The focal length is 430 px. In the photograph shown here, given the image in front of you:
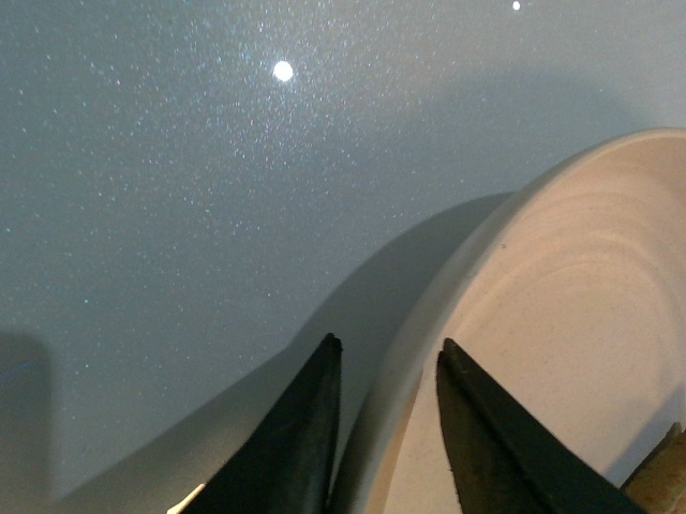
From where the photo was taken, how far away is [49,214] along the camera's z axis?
80mm

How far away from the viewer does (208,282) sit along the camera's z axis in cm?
9.5

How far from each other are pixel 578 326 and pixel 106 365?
13.4 cm

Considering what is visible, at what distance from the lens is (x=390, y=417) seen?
8.4 centimetres

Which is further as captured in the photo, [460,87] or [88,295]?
[460,87]

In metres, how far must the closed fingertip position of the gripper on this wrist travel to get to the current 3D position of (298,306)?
0.02

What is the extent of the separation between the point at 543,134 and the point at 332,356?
107 millimetres

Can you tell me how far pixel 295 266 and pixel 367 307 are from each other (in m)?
0.02

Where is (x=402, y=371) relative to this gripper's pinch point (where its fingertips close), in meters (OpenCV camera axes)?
(0.003, 0.001, -0.013)

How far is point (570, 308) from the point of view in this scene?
0.442ft

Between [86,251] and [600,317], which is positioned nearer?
[86,251]

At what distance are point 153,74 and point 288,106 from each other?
29mm

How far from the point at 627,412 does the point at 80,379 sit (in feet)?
0.57

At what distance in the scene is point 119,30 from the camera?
8.3 centimetres

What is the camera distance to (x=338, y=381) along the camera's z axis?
0.283 ft

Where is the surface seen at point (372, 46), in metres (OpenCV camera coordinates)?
(0.008, -0.055, 0.109)

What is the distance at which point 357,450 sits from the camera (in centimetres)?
8.2

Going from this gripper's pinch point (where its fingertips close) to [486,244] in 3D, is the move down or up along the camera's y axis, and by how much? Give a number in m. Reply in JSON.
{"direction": "up", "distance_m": 0.025}

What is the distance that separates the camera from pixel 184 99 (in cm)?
8.9

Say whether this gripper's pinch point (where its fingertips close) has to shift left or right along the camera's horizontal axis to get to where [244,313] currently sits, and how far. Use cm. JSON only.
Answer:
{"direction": "left", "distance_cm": 3.2}

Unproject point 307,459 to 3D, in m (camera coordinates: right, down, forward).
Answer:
(-0.006, 0.033, 0.072)

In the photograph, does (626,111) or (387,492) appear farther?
(626,111)

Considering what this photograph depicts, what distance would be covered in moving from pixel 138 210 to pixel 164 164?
0.036 ft

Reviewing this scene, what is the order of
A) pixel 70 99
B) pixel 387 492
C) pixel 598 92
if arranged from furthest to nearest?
pixel 598 92, pixel 387 492, pixel 70 99

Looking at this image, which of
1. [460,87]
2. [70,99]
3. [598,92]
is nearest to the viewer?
[70,99]

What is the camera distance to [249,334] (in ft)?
0.33

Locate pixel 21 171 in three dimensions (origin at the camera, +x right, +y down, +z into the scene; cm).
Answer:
(-5.9, -1.7, 7.8)
